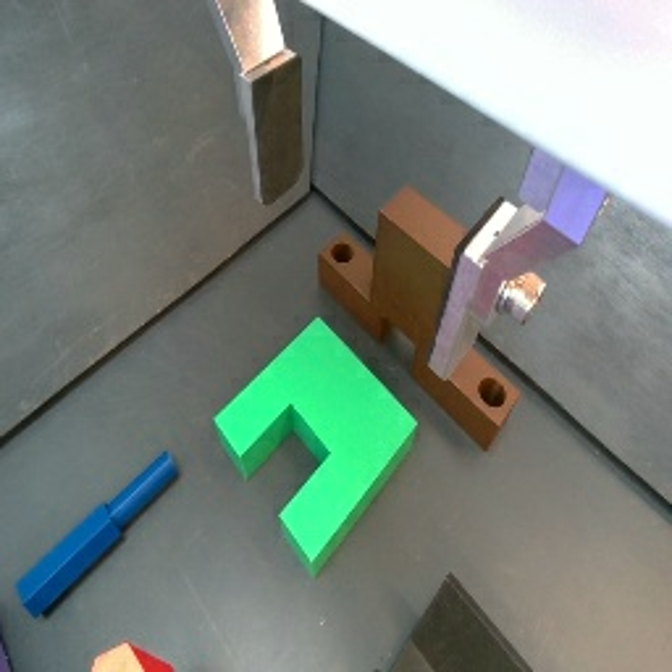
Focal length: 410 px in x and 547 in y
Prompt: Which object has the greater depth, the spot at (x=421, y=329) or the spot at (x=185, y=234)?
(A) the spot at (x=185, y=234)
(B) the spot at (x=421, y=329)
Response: A

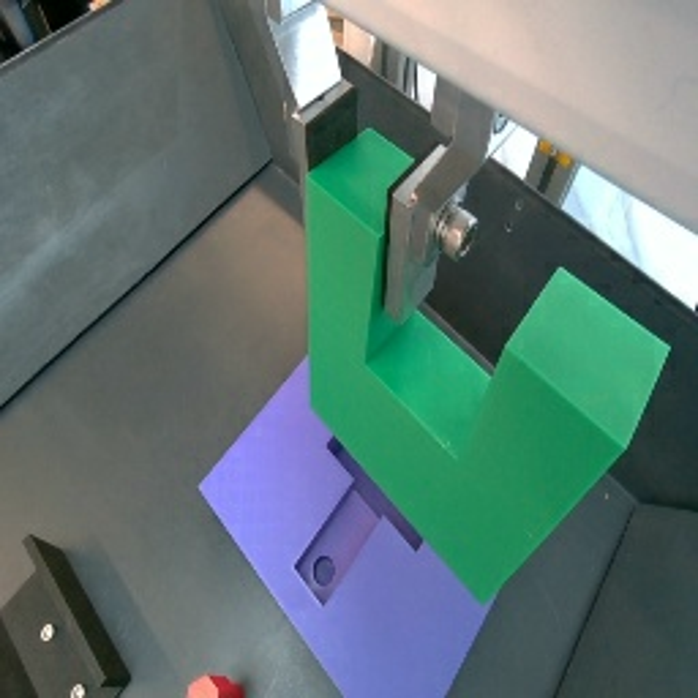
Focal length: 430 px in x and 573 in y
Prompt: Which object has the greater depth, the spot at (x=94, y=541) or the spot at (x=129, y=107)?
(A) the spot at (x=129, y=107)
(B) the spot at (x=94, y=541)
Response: A

